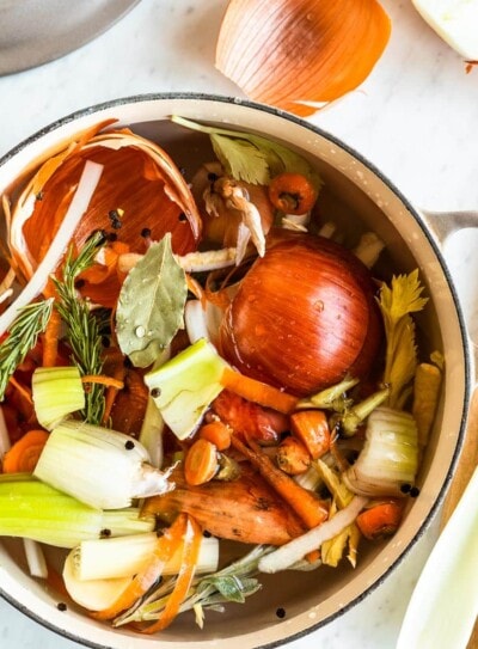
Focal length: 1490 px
The real width of the whole brown onion at (x=302, y=316) is roughly 75 millimeters.
Side to side, the width of the leek at (x=134, y=557) is about 18 millimeters.
The length of the leek at (x=134, y=557) is about 67 millimeters.
The celery leaf at (x=252, y=154) sits 691 millimeters from the camera.
The overall length of the celery leaf at (x=252, y=154) works out to 76 millimeters.
The fresh herb sprig at (x=83, y=323) lies at roughly 695 millimeters from the camera.
